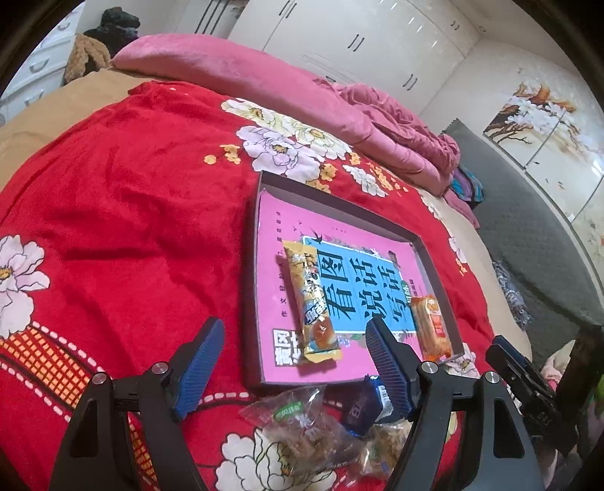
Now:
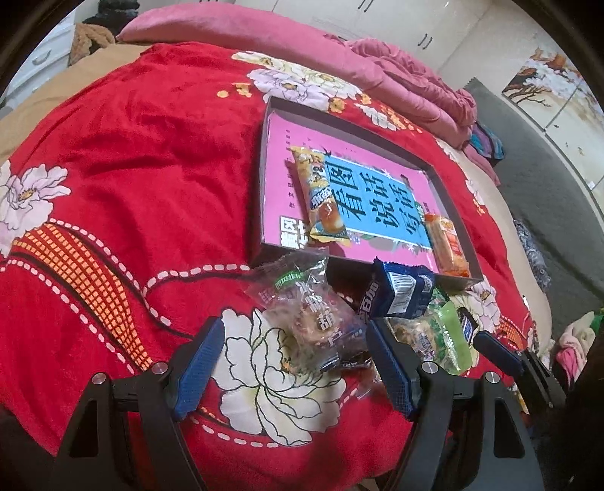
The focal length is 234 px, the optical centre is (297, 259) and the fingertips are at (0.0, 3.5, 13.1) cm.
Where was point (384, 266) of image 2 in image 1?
[374, 382]
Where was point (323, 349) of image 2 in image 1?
[319, 461]
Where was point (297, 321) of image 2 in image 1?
[296, 444]
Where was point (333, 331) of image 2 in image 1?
[328, 451]
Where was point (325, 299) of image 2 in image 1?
[322, 427]
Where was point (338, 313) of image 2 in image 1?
[333, 437]
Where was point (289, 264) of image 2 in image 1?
[288, 396]
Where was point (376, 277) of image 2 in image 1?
[366, 390]
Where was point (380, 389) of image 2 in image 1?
[366, 476]
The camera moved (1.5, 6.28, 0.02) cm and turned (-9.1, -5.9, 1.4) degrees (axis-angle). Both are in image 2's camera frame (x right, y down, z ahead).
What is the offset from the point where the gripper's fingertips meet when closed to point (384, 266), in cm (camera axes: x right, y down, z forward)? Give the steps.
In image 1: (374, 382)
Lens distortion: too large to triangulate
Depth ≈ 16.0 cm
Right of the camera ≈ 6.3 cm
Down from the camera ≈ 0.5 cm
Offset = (right, down, depth) − fingertips = (6.3, 0.5, 16.0) − (0.0, 3.5, 13.1) = (6.3, -3.0, 2.9) cm
Is that point where the fingertips would close? no
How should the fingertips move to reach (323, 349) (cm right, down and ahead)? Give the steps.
In image 1: (319, 461)
Lens distortion: too large to triangulate
Depth ≈ 12.7 cm
Right of the camera ≈ 1.5 cm
Down from the camera ≈ 5.2 cm
Offset = (right, down, depth) − fingertips = (1.5, 5.2, 12.7) − (0.0, 3.5, 13.1) = (1.5, 1.7, -0.4) cm
Is that point where the fingertips would close? maybe
